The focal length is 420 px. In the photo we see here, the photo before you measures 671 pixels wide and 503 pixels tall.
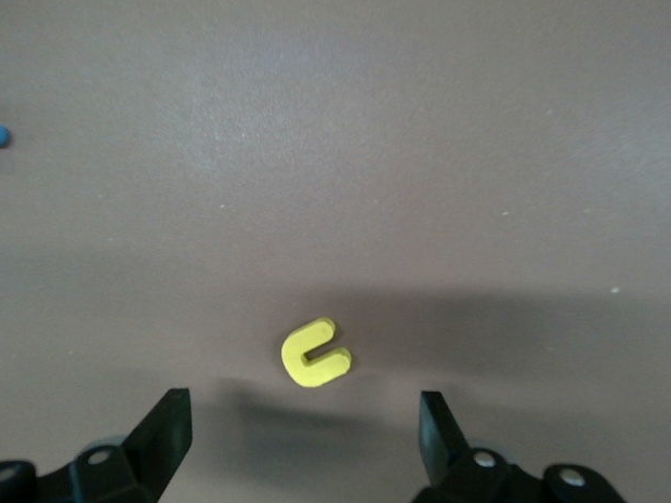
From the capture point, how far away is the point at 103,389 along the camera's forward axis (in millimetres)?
180

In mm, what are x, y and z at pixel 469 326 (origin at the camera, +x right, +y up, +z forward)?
(54, -30, 168)

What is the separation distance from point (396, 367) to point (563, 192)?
3.76 inches

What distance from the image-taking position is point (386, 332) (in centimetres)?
17.0

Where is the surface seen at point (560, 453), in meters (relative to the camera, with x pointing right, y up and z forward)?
(0.092, -0.083, 0.169)

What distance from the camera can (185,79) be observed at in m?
0.17

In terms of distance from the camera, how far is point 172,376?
0.18 meters

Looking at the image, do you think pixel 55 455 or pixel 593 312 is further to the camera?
pixel 55 455

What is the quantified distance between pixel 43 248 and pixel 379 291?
14.3 cm

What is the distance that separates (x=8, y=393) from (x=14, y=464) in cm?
10.0

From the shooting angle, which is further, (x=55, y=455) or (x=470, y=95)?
(x=55, y=455)

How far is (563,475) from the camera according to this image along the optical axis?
98 mm

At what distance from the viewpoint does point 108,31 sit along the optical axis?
16.9 cm

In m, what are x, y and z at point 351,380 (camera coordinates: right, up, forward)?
(0.006, -0.053, 0.173)

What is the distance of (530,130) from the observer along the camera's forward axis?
6.32 inches

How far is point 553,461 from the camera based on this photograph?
0.557 ft

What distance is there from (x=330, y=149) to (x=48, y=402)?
16.5 centimetres

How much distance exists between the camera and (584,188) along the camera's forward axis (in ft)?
0.53

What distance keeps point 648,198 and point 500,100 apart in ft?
0.23

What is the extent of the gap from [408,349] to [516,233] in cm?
6.3
